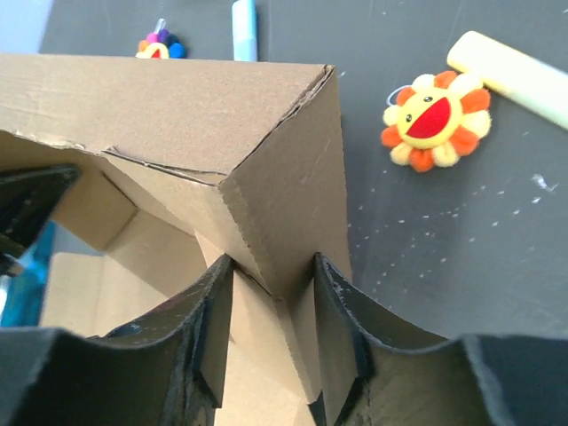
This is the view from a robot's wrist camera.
- If the gripper always grabs whichever remaining object is closest to the camera, would it grab the pale blue marker seen at (x=245, y=51) later than the smiling sunflower toy seen at (x=438, y=120)? Return JSON.
- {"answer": "yes"}
- If the robot collected items in top-down order as shown in the photo, which of the smiling sunflower toy seen at (x=438, y=120) or the pale blue marker seen at (x=245, y=51) would be collected later? Return JSON.
- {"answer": "the smiling sunflower toy"}
- With only the camera's flash lighting them and equally reflective surfaces, which should I tell someone will look dimmer, the yellow highlighter seen at (x=513, y=74) or the pale blue marker seen at (x=245, y=51)? Return JSON.
- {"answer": "the pale blue marker"}
- If the yellow highlighter seen at (x=513, y=74) were nudged away from the picture's centre line, which way would it travel, left or right? Return JSON.
- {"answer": "right"}
